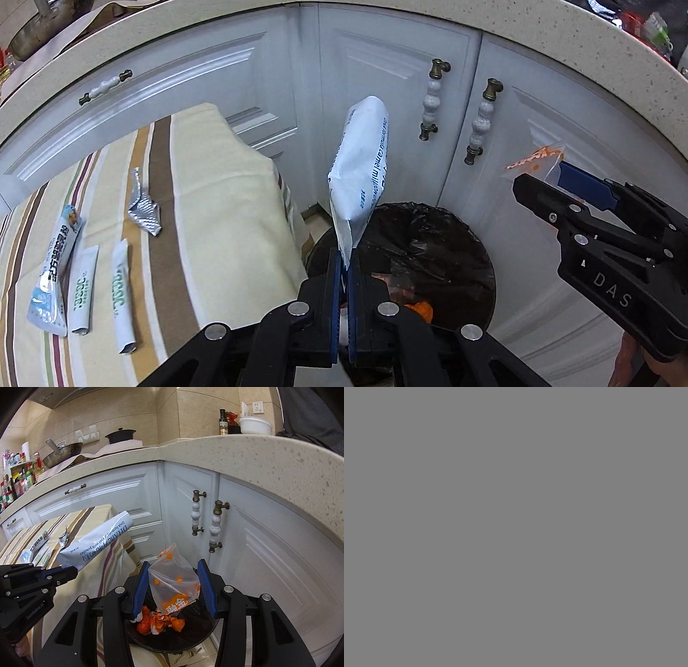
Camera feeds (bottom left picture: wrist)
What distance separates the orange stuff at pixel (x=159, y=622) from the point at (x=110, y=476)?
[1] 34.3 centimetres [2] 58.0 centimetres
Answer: 2
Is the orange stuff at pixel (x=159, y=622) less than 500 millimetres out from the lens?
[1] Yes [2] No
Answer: 1
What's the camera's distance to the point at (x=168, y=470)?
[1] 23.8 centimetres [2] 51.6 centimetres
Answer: 2
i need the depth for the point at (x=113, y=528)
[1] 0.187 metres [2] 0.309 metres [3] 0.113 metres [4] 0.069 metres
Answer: 1
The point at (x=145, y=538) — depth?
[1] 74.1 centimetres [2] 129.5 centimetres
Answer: 1
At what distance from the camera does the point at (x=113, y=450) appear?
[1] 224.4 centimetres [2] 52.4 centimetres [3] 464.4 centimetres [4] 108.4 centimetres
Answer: 2
